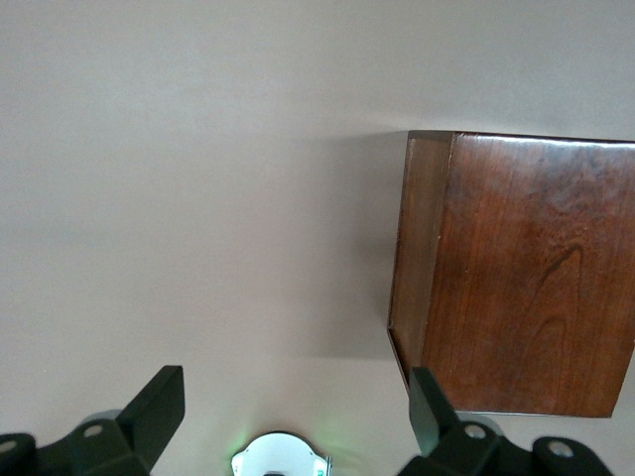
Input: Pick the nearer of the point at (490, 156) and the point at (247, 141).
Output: point at (490, 156)
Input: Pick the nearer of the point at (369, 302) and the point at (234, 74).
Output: point at (234, 74)
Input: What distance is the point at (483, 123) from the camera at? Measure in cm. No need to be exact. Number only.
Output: 59
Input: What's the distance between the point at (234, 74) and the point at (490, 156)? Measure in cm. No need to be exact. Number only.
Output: 39
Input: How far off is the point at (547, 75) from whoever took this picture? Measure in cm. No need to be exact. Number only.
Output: 57
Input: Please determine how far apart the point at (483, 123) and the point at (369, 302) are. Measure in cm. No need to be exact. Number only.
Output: 35
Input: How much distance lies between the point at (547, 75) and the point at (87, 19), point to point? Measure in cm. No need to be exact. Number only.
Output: 68
